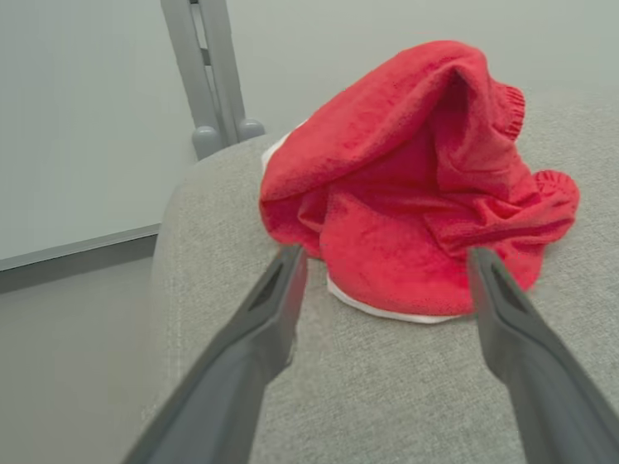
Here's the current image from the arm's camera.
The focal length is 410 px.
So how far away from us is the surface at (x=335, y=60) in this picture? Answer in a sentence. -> Seen from the camera, the surface at (x=335, y=60) lies at a depth of 64.1 centimetres.
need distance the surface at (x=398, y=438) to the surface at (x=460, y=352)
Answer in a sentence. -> Going straight from the surface at (x=398, y=438) to the surface at (x=460, y=352) covers 4.8 centimetres.
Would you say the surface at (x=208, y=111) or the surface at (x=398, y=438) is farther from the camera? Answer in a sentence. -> Seen from the camera, of the surface at (x=208, y=111) and the surface at (x=398, y=438) the further one is the surface at (x=208, y=111).
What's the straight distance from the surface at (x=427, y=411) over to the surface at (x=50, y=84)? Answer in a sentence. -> A string stretched from the surface at (x=427, y=411) to the surface at (x=50, y=84) would measure 61.3 centimetres.
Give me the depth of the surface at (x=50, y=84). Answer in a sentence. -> Along the camera's viewing axis, the surface at (x=50, y=84) is 56.5 centimetres out.
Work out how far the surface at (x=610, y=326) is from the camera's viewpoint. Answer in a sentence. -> In this image, the depth of the surface at (x=610, y=326) is roughly 18.0 centimetres.
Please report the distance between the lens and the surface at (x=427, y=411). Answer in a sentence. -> From where the picture was taken, the surface at (x=427, y=411) is about 16.7 centimetres away.
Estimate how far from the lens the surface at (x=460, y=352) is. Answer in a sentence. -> The distance from the camera to the surface at (x=460, y=352) comes out to 18.2 centimetres.
